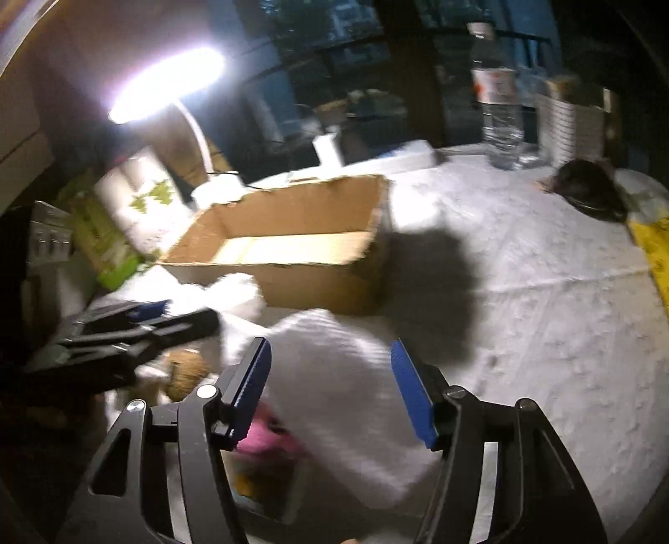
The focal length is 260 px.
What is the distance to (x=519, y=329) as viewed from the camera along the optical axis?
0.149m

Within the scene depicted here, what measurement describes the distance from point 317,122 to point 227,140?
0.668 ft

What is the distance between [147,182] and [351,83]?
16.68 inches

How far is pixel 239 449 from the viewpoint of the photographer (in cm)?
10.4

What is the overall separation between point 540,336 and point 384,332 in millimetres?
123

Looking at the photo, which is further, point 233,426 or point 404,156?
point 404,156

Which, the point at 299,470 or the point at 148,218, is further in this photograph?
the point at 148,218

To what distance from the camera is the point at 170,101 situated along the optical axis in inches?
9.88

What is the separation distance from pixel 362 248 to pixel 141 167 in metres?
0.438

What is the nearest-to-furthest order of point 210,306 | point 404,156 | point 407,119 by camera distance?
point 210,306 < point 404,156 < point 407,119

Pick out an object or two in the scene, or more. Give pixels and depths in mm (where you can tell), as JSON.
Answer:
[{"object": "pink plush toy", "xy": [268, 435], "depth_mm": 111}, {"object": "box", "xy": [318, 284], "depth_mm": 181}, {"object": "white towel", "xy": [335, 377]}, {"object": "lit lamp", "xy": [167, 83], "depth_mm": 204}]

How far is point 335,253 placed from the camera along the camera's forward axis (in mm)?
273

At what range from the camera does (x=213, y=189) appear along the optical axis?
408 millimetres

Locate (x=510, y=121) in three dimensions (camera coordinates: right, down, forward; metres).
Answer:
(0.246, -0.207, 0.242)

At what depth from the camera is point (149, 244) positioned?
1.326ft

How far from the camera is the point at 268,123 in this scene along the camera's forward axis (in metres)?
0.463

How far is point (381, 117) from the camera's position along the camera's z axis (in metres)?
0.441

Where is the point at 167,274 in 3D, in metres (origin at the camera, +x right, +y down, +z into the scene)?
(-0.277, 0.002, 0.376)
